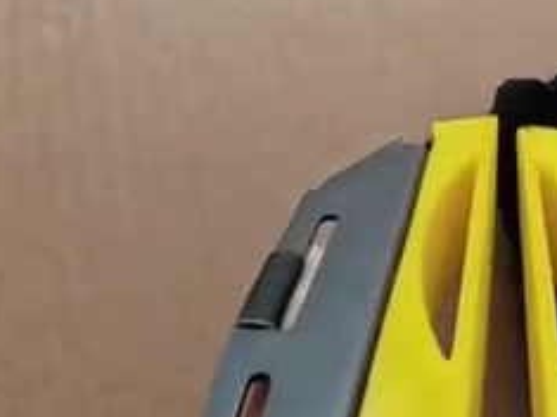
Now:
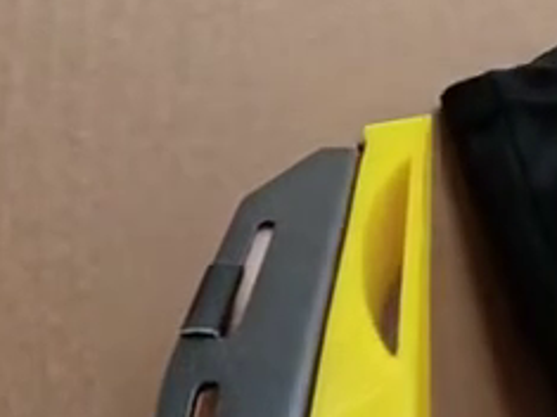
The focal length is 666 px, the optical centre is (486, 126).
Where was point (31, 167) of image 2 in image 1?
[100, 333]
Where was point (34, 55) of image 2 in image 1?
[79, 238]
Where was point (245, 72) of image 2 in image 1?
[261, 206]
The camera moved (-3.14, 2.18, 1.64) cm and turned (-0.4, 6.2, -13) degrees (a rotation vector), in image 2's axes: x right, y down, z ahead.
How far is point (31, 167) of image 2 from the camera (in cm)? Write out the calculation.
Same point in image 1: (100, 333)
Lens distortion: too large to triangulate
Estimated depth ~ 15.0 cm
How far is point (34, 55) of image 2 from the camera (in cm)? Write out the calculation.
Same point in image 1: (79, 238)
Lens distortion: too large to triangulate
Estimated depth ~ 15.9 cm
